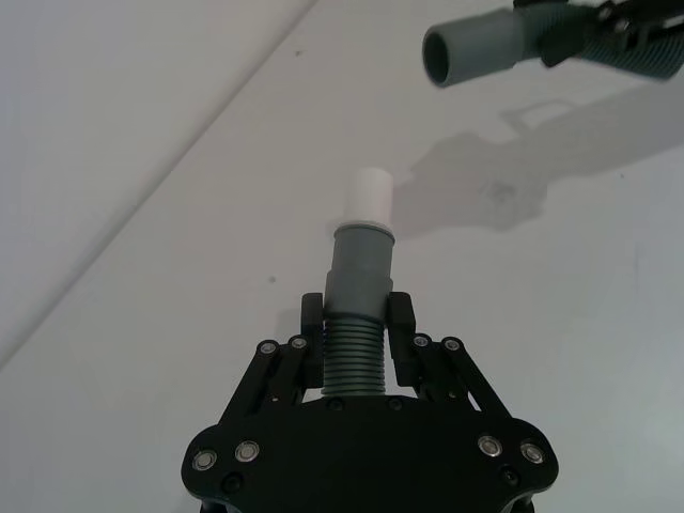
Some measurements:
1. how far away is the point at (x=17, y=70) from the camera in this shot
273 mm
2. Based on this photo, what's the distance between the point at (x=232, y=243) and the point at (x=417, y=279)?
159 mm
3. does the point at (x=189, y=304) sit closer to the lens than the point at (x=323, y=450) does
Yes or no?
no
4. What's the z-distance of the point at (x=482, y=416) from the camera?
112 mm
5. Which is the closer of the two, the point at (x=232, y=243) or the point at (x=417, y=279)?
the point at (x=417, y=279)
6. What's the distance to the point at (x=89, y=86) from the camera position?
321 mm
